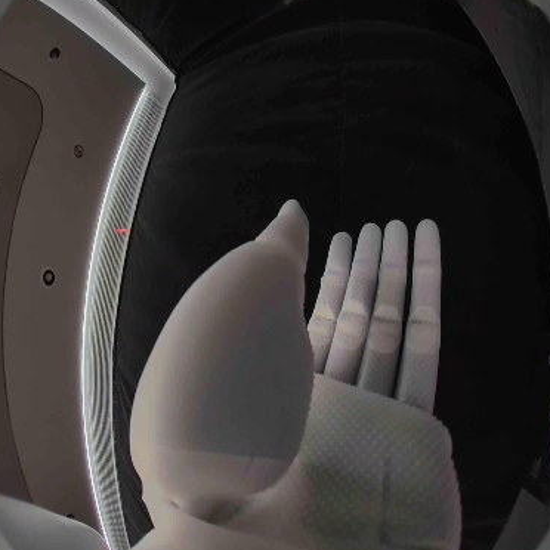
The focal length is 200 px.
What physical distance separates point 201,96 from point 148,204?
60.3 centimetres

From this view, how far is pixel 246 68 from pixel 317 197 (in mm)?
747

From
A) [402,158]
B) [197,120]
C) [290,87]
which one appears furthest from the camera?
[197,120]

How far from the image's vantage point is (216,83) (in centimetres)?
90.1

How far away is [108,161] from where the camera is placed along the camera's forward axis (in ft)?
3.077

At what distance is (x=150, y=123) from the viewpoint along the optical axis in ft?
3.618

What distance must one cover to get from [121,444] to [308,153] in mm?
1781

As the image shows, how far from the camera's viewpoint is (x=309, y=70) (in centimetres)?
61.2

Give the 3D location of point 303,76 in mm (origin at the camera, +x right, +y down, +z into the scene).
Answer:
(108, -611, 623)

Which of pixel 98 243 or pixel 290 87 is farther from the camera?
pixel 98 243

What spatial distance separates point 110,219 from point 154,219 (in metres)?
0.386

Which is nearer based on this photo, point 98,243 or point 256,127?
point 256,127

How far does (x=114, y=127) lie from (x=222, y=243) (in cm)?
109.6

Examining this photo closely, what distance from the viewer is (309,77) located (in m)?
0.608

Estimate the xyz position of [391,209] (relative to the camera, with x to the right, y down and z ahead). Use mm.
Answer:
(286, -131, 436)

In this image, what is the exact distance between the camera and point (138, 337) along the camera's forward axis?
934 mm

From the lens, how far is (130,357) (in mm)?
964

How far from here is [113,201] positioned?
101.0 cm

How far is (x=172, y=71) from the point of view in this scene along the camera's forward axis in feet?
3.665

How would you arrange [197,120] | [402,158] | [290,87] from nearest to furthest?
[402,158] < [290,87] < [197,120]

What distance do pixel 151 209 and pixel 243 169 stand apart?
2.244 ft

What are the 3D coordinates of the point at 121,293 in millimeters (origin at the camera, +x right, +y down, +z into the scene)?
(-1016, 96, 1107)

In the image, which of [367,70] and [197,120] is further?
[197,120]
